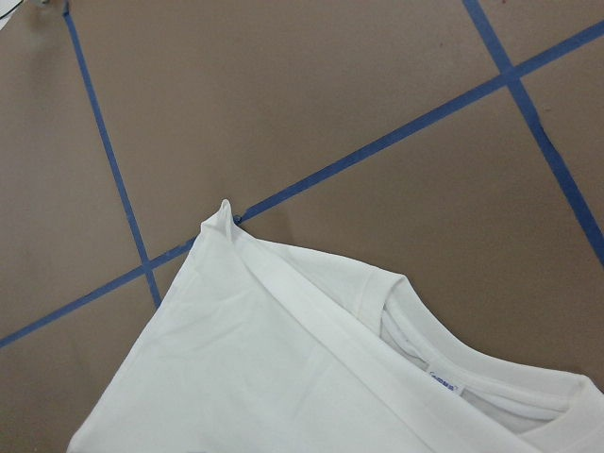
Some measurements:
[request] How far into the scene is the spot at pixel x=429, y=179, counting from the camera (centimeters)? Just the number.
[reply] 36
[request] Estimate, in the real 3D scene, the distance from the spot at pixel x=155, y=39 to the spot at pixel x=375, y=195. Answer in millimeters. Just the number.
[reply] 310
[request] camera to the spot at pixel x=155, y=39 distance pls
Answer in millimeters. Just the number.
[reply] 485
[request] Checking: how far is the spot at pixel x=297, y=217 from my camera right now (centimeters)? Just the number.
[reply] 40
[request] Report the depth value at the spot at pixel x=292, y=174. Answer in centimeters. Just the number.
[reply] 41
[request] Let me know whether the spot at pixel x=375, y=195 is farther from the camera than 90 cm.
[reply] Nope
